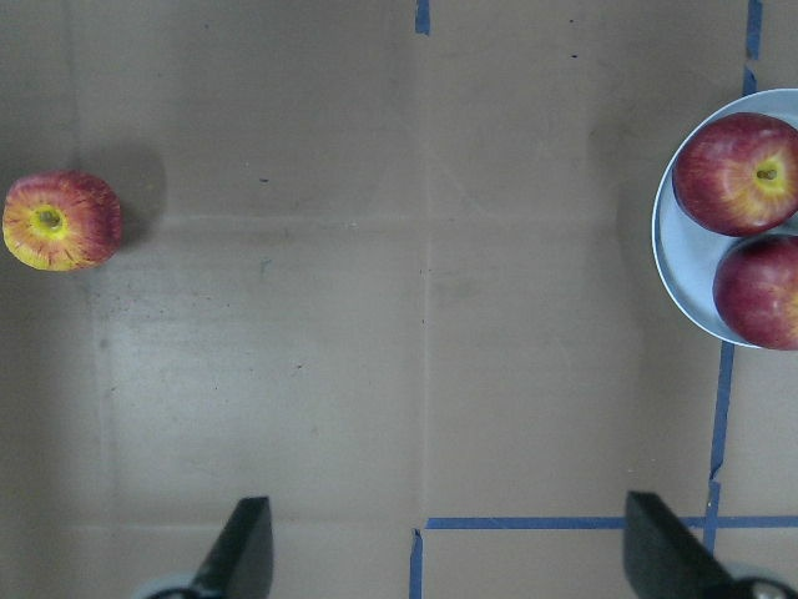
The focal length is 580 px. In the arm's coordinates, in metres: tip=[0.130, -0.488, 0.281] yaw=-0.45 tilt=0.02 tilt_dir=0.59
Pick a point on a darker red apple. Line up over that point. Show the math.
Darker red apple: at (754, 287)
Going straight down, the gripper lands at: (416, 345)
Offset right in the picture ≈ 0.223 m
Offset up in the picture ≈ 0.042 m
Picture right, in the arm's axes = (cos(yaw), sin(yaw)) = (cos(-0.45), sin(-0.45)) = (0.900, -0.435)
Picture up, in the arm's axes = (-sin(yaw), cos(yaw)) = (0.435, 0.900)
Move = offset right * picture right + offset up * picture up = 0.223 * (0.900, -0.435) + 0.042 * (0.435, 0.900) = (0.219, -0.059) m
New position = tip + move = (0.130, -0.488) + (0.219, -0.059) = (0.349, -0.547) m
Length of the move = sqrt(0.219^2 + (-0.059)^2) = 0.227 m
Already lined up (within 0.02 m)? 0.227 >= 0.02, so no
